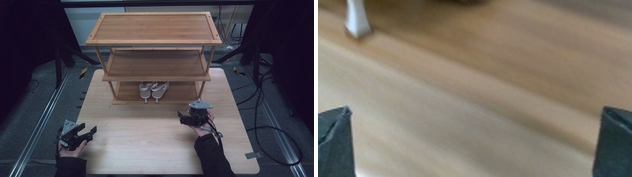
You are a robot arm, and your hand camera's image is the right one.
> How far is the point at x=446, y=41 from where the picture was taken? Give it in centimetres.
24.2
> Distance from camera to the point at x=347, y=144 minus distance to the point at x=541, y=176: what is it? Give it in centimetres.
-9.1
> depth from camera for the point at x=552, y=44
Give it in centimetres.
25.1
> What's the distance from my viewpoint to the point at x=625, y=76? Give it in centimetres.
23.5
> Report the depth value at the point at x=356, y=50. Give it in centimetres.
22.8
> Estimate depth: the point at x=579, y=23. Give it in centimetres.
27.2
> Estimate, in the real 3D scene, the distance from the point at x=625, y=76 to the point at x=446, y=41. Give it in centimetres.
12.7
